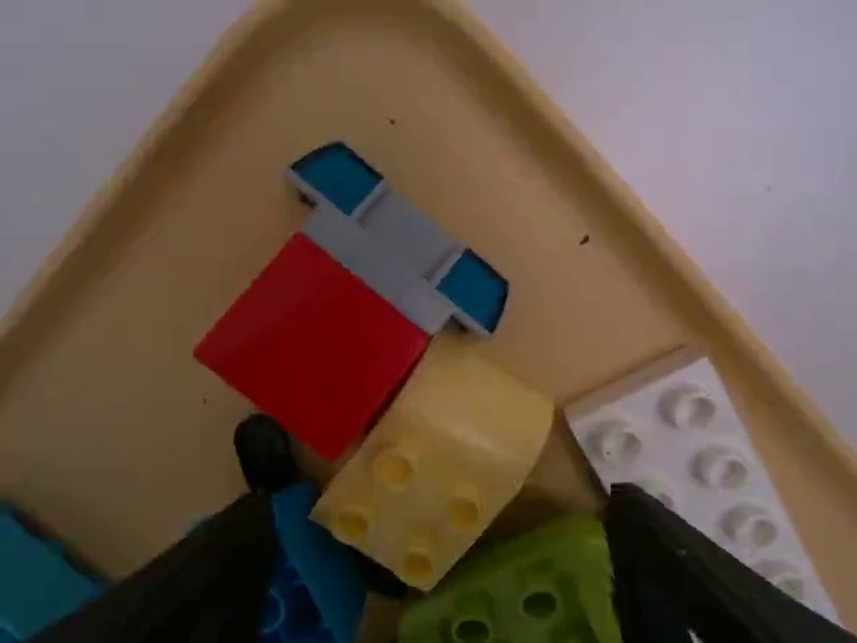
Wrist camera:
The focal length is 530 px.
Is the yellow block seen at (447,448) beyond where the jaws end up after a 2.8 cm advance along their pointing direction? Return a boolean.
false

